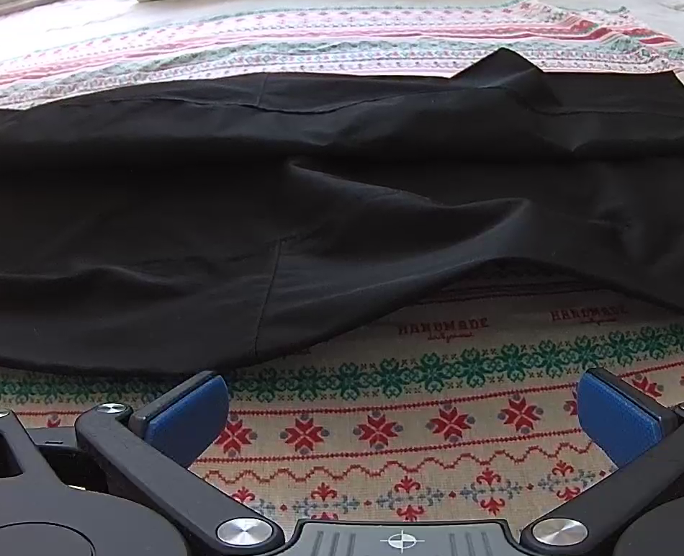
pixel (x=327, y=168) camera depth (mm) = 304
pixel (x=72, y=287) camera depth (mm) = 234
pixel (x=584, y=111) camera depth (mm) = 364
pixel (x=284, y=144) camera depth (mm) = 309
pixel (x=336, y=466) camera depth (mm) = 182
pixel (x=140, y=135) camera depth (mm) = 319
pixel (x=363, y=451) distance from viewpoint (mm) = 186
